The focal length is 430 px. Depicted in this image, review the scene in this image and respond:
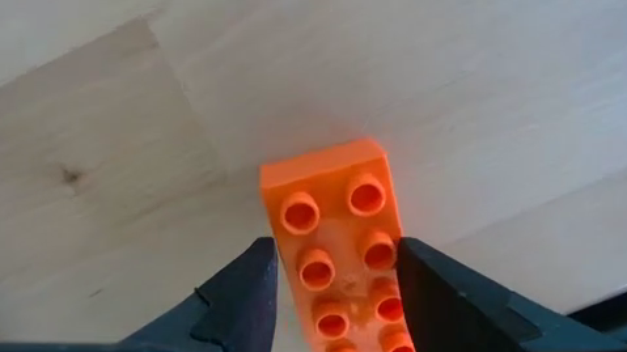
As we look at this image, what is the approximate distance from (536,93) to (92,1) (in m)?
0.12

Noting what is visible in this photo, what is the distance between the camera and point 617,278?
152 mm

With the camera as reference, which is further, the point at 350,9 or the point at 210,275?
the point at 210,275

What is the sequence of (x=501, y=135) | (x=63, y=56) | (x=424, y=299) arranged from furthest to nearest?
1. (x=501, y=135)
2. (x=63, y=56)
3. (x=424, y=299)

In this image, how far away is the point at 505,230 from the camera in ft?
0.46

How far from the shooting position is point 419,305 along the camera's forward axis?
3.16 inches

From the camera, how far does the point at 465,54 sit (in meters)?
0.12

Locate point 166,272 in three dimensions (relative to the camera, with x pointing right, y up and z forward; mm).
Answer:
(-47, -31, 132)

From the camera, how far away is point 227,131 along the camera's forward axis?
0.12 metres

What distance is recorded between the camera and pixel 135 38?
10.7cm

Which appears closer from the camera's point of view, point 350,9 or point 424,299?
point 424,299

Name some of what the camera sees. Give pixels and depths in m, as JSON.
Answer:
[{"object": "orange block", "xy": [339, 259], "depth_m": 0.108}]

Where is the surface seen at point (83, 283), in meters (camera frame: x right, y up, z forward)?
(-0.073, -0.034, 0.129)

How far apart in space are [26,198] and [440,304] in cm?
11.5

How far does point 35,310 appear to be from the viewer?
131 millimetres

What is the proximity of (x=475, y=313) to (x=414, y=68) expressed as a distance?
71 mm

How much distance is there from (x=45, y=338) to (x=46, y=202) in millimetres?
51

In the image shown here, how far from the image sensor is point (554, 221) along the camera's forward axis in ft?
0.46
